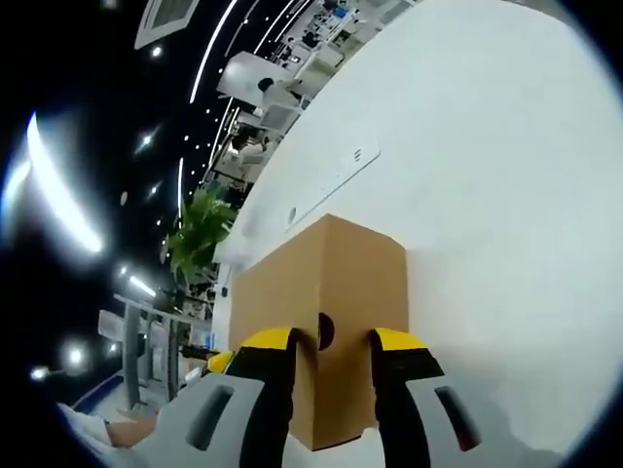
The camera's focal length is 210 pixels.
* **point x=405, y=157 distance from viewpoint:** 0.8 feet
* **point x=287, y=70 camera distance:** 13.0 feet
* **point x=171, y=202 z-depth:** 14.7 feet
* **depth to point x=351, y=132:** 1.2 feet
* **distance from camera to point x=299, y=77:** 7.2 feet
* **point x=231, y=90 to point x=351, y=132 straight line:** 18.7 feet
* **range point x=299, y=77 to point x=405, y=157:** 9.7 feet
